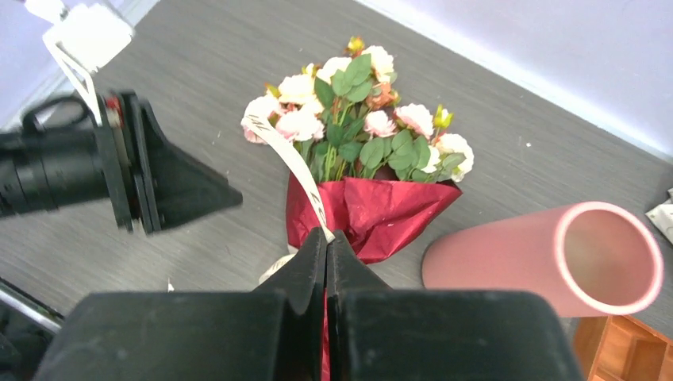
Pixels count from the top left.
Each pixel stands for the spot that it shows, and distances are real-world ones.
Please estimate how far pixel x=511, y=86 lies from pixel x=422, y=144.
265 mm

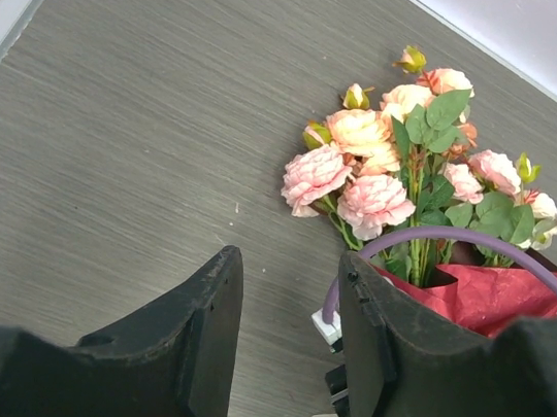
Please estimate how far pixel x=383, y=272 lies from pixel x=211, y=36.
303 mm

